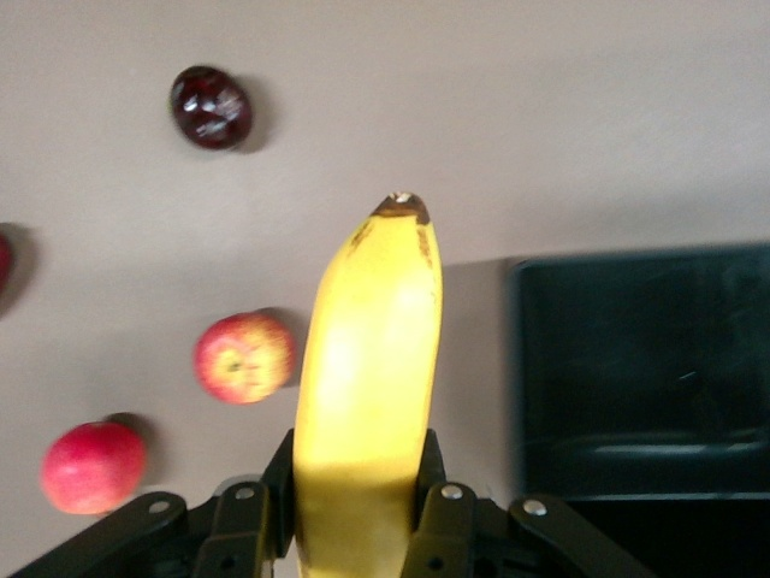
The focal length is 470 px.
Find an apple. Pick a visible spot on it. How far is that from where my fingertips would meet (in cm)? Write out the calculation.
Where the fingertips would meet: pixel (359, 470), depth ≈ 16.4 cm
Apple: pixel (244, 357), depth ≈ 35.5 cm
Forward = object depth - fingertip depth = 35.5 - 16.4 = 19.1 cm
Right of the fingertips ≈ -9.9 cm
Down from the fingertips ≈ -1.4 cm
Distance = √(forward² + right² + down²) = √(19.1² + (-9.9)² + (-1.4)²) = 21.6 cm
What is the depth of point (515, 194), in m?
0.372
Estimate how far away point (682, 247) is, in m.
0.367
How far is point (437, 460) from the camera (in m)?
0.138
